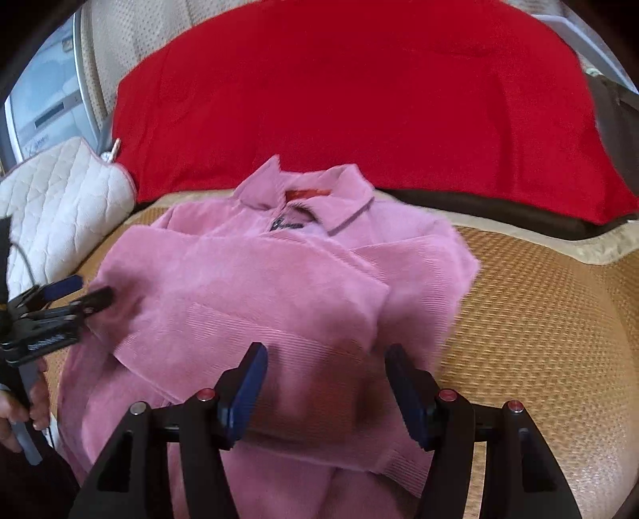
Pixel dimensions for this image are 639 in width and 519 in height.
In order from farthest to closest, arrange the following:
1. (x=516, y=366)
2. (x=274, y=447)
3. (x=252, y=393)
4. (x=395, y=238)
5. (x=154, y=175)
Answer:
1. (x=154, y=175)
2. (x=395, y=238)
3. (x=516, y=366)
4. (x=274, y=447)
5. (x=252, y=393)

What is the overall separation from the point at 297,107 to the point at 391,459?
1.525ft

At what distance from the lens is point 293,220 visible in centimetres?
24.3

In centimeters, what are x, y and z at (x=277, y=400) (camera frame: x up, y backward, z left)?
(-6.6, -12.1, 2.5)

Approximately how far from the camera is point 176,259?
0.720 feet

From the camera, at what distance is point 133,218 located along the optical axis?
0.424m

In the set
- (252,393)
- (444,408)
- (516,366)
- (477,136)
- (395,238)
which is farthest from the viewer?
(477,136)

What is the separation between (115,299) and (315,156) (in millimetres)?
340

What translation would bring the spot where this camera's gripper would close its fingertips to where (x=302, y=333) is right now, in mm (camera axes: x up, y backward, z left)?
(5, -14, 13)

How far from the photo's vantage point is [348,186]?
25.0 cm

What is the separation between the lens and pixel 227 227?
0.271 m

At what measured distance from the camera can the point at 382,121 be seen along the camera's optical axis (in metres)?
0.308

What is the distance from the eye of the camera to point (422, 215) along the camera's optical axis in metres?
0.225

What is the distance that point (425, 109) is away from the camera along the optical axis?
28.2cm

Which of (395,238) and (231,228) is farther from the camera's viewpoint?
(231,228)

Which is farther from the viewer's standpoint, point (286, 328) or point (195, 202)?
point (195, 202)

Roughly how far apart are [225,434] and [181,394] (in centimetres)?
9.1

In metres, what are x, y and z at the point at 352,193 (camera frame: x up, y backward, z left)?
(0.091, -0.244, -0.031)

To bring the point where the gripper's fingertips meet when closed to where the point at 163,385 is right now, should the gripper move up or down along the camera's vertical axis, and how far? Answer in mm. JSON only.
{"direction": "down", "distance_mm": 35}

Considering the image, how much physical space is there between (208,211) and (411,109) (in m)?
0.340

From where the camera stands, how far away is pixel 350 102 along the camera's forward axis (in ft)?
1.038

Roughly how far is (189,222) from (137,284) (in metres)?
0.122

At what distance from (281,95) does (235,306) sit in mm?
394

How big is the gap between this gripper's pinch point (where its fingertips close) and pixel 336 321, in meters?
0.022

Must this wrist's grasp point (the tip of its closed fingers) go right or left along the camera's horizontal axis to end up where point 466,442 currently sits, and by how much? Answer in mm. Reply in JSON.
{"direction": "right", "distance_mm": 39}

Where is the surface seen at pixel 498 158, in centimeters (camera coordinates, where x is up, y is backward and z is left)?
(18.3, -26.3, -26.3)

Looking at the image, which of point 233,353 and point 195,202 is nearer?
point 233,353
